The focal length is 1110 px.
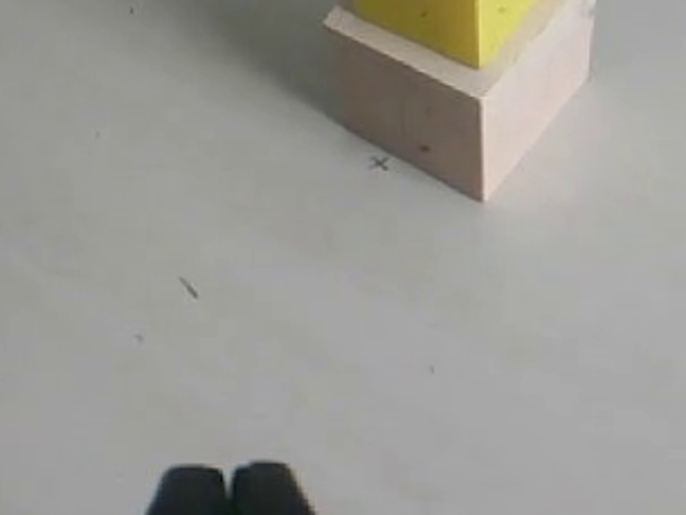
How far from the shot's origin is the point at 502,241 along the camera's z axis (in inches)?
19.48

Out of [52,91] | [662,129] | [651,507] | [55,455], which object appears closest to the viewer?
[651,507]

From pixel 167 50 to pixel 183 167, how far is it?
7.4 cm

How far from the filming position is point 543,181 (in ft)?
1.663

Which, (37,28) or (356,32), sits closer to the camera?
(356,32)

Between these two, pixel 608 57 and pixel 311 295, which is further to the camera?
pixel 608 57

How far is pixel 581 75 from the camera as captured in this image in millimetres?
518

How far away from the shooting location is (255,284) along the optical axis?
0.498 meters

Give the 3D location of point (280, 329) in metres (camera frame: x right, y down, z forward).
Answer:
(-0.028, 0.032, 0.487)

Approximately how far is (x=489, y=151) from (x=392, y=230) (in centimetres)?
5.9

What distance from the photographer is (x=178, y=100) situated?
1.813 ft

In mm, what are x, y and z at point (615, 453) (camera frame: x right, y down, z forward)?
(104, 76, 447)

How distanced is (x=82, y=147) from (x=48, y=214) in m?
0.040

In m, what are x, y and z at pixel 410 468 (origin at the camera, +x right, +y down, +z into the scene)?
(0.026, 0.085, 0.452)

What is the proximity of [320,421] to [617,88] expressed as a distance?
207 mm

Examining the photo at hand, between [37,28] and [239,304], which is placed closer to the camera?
[239,304]

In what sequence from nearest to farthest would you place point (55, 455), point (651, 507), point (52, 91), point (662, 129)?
point (651, 507) < point (55, 455) < point (662, 129) < point (52, 91)

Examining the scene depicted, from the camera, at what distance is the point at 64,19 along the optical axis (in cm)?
58.8

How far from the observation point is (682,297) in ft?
1.555

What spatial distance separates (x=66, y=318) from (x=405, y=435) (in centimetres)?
16.4

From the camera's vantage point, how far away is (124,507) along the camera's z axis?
456mm

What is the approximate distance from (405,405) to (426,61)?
140 millimetres

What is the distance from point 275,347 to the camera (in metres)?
0.483
